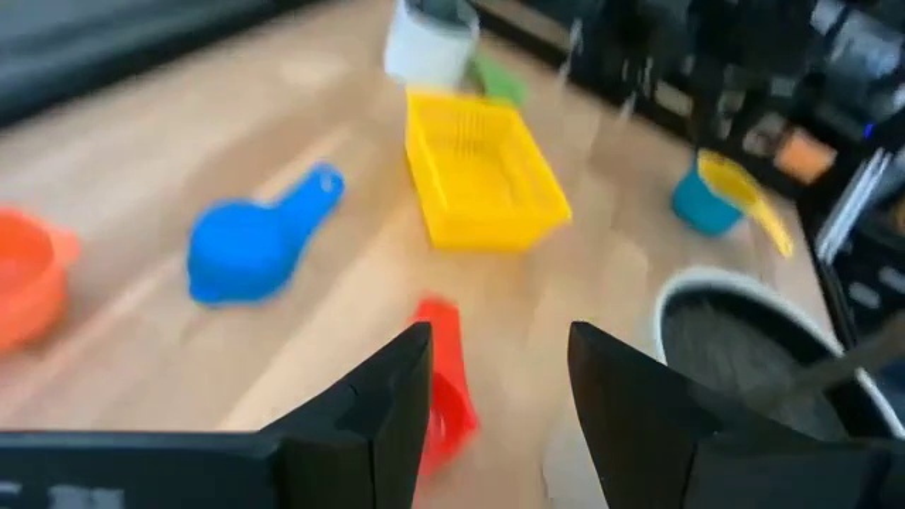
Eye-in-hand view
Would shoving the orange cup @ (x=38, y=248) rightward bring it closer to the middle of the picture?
yes
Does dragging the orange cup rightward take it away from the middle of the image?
no
